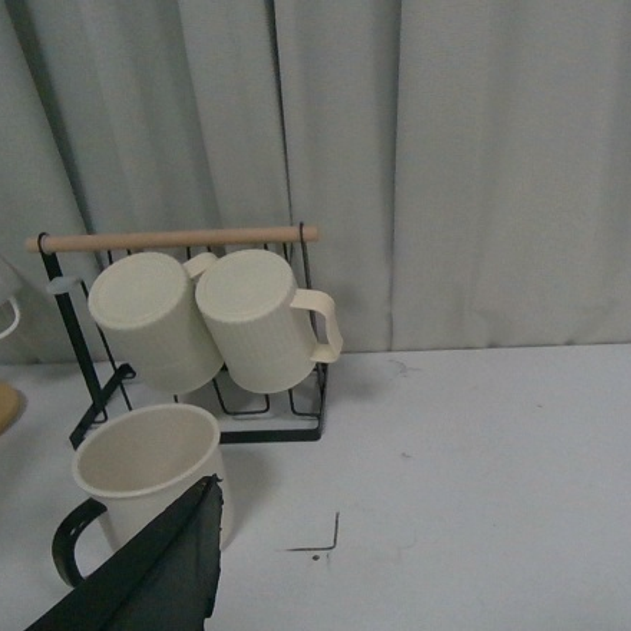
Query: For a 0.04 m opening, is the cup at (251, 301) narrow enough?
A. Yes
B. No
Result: B
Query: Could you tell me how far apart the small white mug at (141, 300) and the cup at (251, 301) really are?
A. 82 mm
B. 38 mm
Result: A
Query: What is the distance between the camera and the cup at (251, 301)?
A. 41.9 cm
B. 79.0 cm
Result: A
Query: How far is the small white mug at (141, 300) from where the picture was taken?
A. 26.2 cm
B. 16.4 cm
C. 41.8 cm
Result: C
